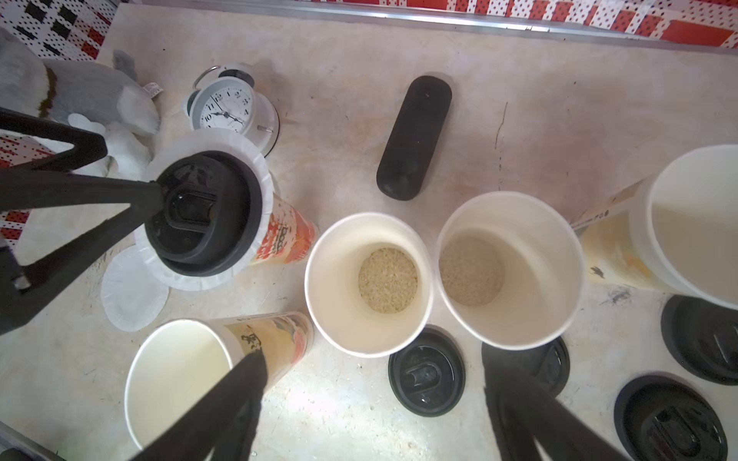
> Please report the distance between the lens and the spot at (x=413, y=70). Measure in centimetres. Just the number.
38.8
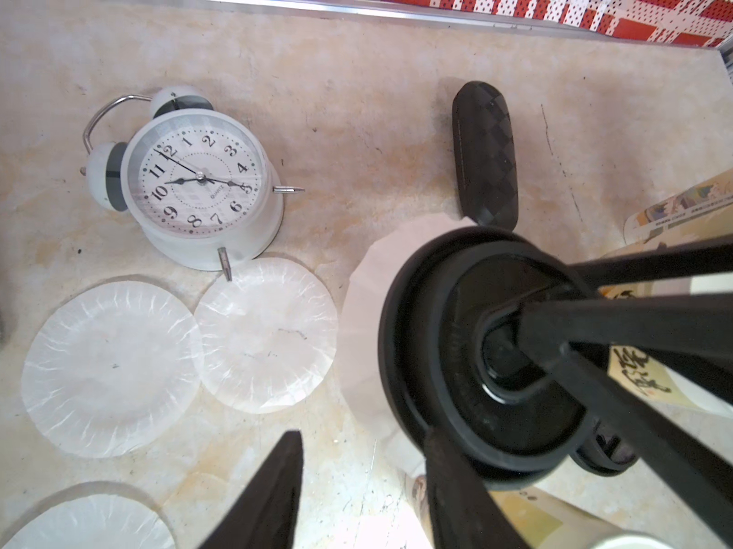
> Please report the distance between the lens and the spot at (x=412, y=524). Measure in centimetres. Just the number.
25.9
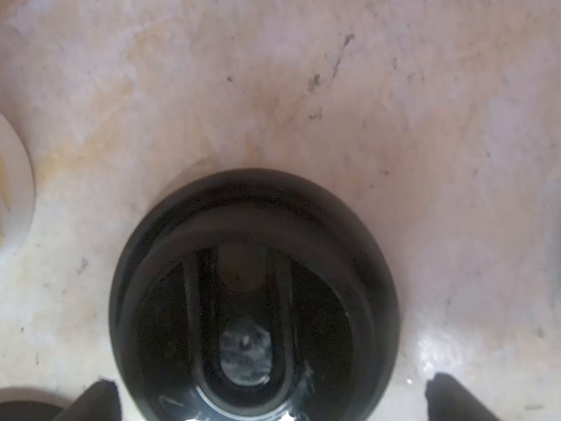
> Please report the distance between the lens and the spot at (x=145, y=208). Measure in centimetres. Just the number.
11.7
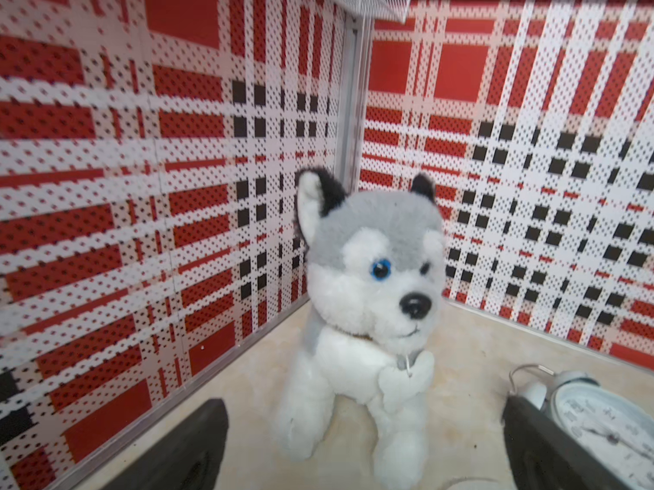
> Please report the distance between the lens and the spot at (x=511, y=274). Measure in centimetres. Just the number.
47.2
